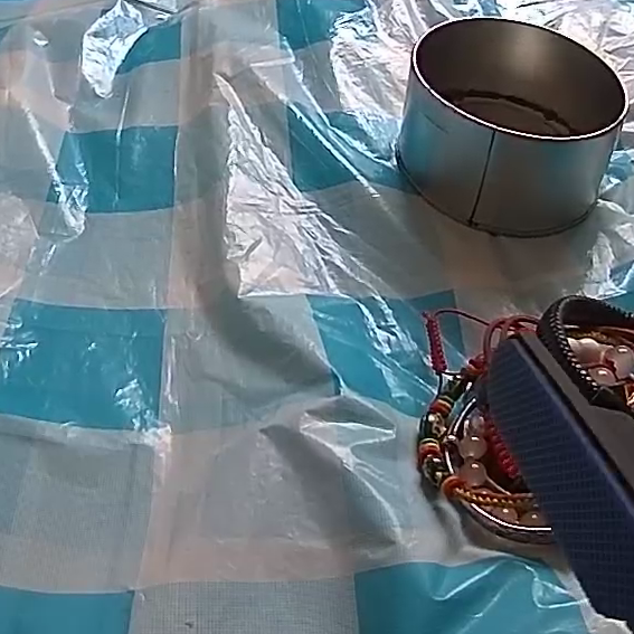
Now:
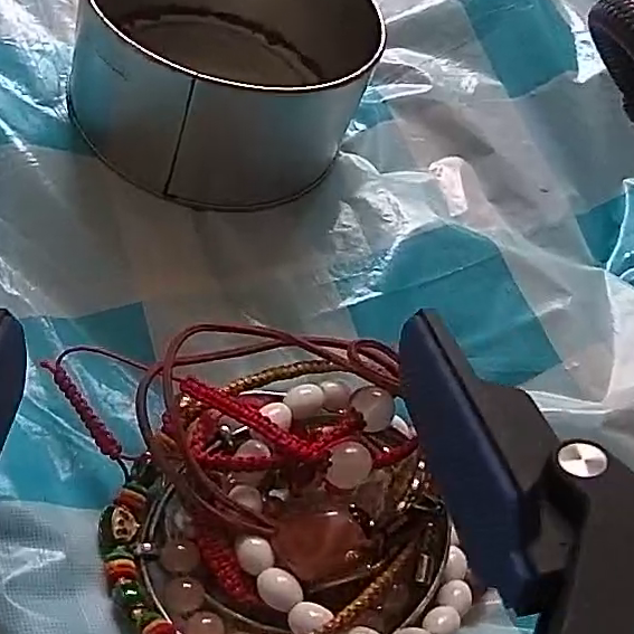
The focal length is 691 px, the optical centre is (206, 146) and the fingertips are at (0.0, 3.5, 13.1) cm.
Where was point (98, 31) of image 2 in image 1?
[427, 103]
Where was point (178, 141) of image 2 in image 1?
[480, 186]
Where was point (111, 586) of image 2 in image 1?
[421, 461]
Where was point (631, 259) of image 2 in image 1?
out of view
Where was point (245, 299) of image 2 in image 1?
[526, 294]
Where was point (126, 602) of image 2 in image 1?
[432, 470]
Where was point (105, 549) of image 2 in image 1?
[421, 437]
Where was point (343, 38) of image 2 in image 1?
[599, 111]
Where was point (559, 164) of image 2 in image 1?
out of view
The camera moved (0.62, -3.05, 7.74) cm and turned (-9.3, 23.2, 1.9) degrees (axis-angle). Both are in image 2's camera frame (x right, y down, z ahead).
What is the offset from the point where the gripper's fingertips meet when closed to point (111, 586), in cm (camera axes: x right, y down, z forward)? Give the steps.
Match in image 1: (421, 461)
Lens distortion: too large to triangulate
Estimated depth ≈ 11.6 cm
Right of the camera ≈ -1.9 cm
Down from the camera ≈ 8.7 cm
Offset = (right, down, depth) − fingertips = (-1.9, 8.7, 11.6) − (0.0, 3.5, 13.1) = (-1.9, 5.2, -1.5) cm
Would closing now pinch that exact spot? no
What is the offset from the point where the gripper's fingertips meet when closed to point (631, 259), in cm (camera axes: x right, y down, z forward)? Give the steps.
Match in image 1: out of view, so can't triangulate
Estimated depth ≈ 21.5 cm
Right of the camera ≈ 15.5 cm
Down from the camera ≈ 4.2 cm
Offset = (right, down, depth) − fingertips = (15.5, 4.2, 21.5) − (0.0, 3.5, 13.1) = (15.5, 0.7, 8.4) cm
Would closing now pinch that exact spot? no
